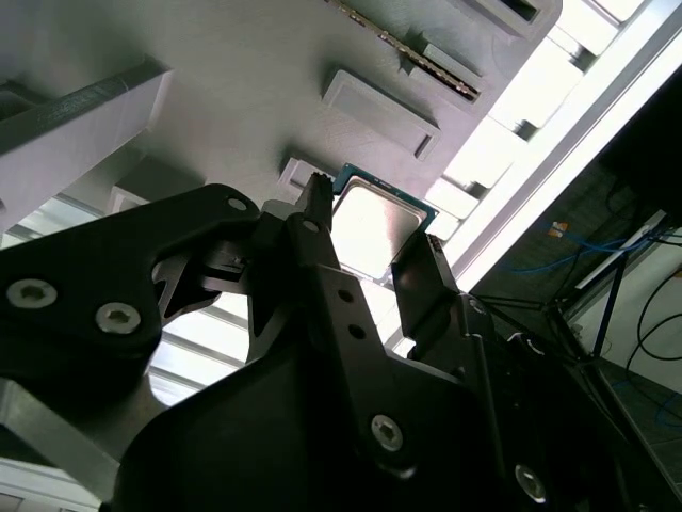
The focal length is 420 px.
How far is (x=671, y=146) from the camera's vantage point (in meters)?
0.97

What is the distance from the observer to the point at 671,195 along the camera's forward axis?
2.974 feet

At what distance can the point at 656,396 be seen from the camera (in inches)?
60.90

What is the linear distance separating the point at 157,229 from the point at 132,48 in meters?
0.15

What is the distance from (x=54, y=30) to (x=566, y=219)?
129.2 cm

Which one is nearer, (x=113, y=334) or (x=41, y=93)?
(x=113, y=334)

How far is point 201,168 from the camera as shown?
8.83 inches

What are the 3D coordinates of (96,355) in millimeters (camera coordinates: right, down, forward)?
(-35, 15, 60)

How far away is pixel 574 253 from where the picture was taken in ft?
4.19

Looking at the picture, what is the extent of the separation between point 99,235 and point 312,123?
5.87 inches

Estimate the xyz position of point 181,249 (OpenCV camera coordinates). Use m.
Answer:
(-0.034, -0.001, 0.090)

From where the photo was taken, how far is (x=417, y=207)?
0.14 m

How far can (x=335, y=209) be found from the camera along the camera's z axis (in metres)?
0.14

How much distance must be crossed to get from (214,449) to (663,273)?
1420mm

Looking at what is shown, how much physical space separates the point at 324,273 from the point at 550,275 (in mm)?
1405

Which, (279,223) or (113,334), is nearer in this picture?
(113,334)

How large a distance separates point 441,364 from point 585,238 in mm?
1344

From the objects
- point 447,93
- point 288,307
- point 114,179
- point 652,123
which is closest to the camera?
point 288,307

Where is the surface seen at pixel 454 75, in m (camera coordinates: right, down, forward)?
(0.048, -0.075, 0.176)

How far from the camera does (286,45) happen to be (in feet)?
0.63

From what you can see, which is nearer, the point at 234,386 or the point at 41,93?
the point at 234,386

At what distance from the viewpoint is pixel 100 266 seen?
0.07 m

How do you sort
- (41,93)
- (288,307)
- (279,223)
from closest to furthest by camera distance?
(288,307) → (279,223) → (41,93)
